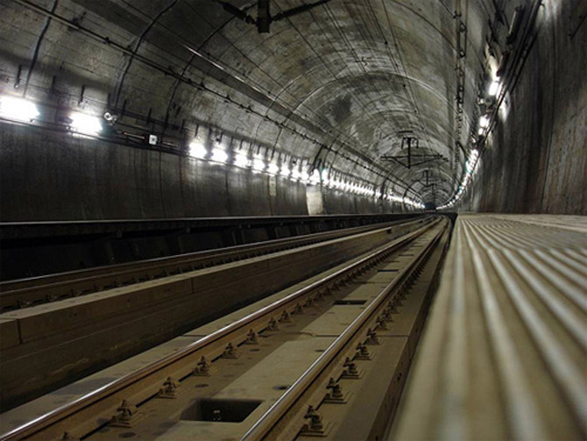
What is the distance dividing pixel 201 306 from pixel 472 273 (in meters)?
5.55

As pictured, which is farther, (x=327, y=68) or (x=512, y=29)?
(x=327, y=68)

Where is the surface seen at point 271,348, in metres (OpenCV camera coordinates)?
(-0.24, 1.38, 5.26)

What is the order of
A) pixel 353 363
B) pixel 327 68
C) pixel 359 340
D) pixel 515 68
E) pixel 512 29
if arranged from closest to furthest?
1. pixel 353 363
2. pixel 359 340
3. pixel 512 29
4. pixel 515 68
5. pixel 327 68

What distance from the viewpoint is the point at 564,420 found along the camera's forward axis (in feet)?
2.94

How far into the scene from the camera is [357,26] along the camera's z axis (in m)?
16.5

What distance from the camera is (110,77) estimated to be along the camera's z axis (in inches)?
506

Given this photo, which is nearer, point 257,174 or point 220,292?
point 220,292

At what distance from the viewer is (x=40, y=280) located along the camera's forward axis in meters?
7.51

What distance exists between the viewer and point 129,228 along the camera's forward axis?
10375 millimetres

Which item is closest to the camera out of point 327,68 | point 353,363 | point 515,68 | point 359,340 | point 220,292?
point 353,363

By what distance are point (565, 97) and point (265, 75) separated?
11.9 m

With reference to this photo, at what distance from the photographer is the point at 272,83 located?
1898cm

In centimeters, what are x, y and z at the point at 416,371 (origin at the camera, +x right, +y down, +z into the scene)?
(32, 39, 128)

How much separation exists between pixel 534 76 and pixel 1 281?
11.0m

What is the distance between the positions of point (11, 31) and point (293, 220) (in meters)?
11.3

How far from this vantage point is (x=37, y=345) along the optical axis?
4867mm

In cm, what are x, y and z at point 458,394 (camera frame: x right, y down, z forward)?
(37, 39, 110)

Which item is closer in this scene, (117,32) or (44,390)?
(44,390)

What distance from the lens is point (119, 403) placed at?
3652 millimetres

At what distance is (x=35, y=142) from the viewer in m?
11.3

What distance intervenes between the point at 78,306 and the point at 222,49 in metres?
11.9

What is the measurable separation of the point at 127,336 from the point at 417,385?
542 centimetres
